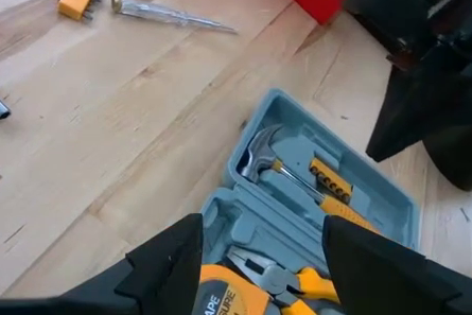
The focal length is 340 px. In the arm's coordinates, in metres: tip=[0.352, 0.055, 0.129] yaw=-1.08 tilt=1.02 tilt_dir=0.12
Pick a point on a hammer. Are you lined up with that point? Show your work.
Hammer: pixel (262, 159)
Going straight down, the gripper lands at: (142, 303)
Gap right in the image ≈ 0.072 m
Gap up in the image ≈ 0.113 m
Image right, in the arm's axes = (cos(yaw), sin(yaw)) = (cos(-1.08), sin(-1.08)) = (0.471, -0.882)
Image up, in the arm's axes = (-sin(yaw), cos(yaw)) = (0.882, 0.471)
Move = gap right × image right + gap up × image up = 0.072 × (0.471, -0.882) + 0.113 × (0.882, 0.471) = (0.134, -0.010) m
Target = tip + move = (0.352, 0.055) + (0.134, -0.010) = (0.486, 0.045) m
Length of the move = √(0.134² + (-0.010)²) = 0.134 m
Lined up (within 0.02 m)? 0.134 ≥ 0.02, so no
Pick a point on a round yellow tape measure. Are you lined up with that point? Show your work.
Round yellow tape measure: pixel (229, 305)
Going straight down, the gripper lands at: (142, 303)
Gap right in the image ≈ 0.042 m
Gap up in the image ≈ -0.002 m
Image right, in the arm's axes = (cos(yaw), sin(yaw)) = (cos(-1.08), sin(-1.08)) = (0.471, -0.882)
Image up, in the arm's axes = (-sin(yaw), cos(yaw)) = (0.882, 0.471)
Move = gap right × image right + gap up × image up = 0.042 × (0.471, -0.882) + (-0.002) × (0.882, 0.471) = (0.018, -0.038) m
Target = tip + move = (0.352, 0.055) + (0.018, -0.038) = (0.370, 0.017) m
Length of the move = √(0.018² + (-0.038)²) = 0.042 m
Lined up (within 0.02 m)? 0.042 ≥ 0.02, so no
